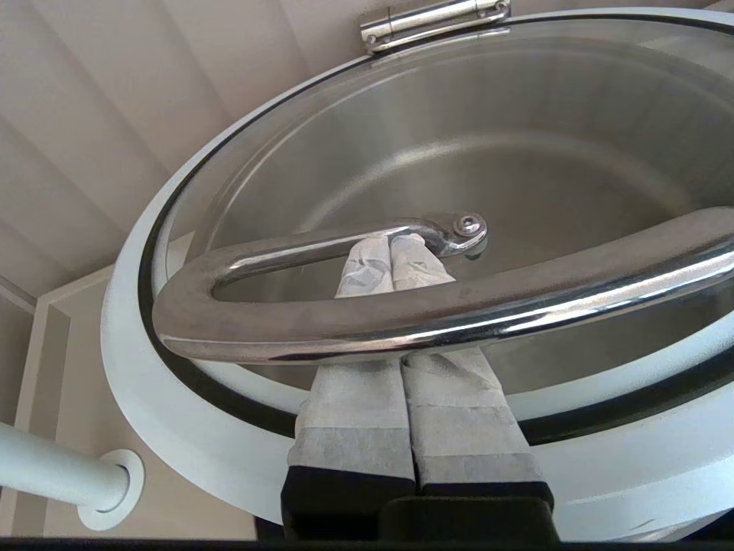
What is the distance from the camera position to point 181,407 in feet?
0.491

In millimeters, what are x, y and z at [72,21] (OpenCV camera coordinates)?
(-219, -188, 359)

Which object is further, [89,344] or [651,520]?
[89,344]

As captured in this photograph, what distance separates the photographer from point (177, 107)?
0.422 m

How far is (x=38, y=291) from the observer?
1.688 ft

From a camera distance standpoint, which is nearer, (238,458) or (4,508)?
(238,458)

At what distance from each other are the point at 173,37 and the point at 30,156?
166 millimetres

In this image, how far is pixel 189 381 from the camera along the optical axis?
15.7 centimetres

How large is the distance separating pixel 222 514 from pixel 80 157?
325mm

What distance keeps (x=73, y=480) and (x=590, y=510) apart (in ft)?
1.114

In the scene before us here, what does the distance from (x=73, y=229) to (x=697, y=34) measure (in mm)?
508

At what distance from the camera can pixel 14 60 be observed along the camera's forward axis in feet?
1.202

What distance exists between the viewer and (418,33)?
37.0cm

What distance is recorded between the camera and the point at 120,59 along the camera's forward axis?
0.385 meters

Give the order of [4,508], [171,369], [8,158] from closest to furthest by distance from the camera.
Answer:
[171,369]
[4,508]
[8,158]

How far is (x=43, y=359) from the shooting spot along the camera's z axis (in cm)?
44.3

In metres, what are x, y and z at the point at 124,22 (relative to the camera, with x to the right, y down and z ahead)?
(-0.184, -0.192, 0.369)

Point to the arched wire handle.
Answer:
[461, 302]
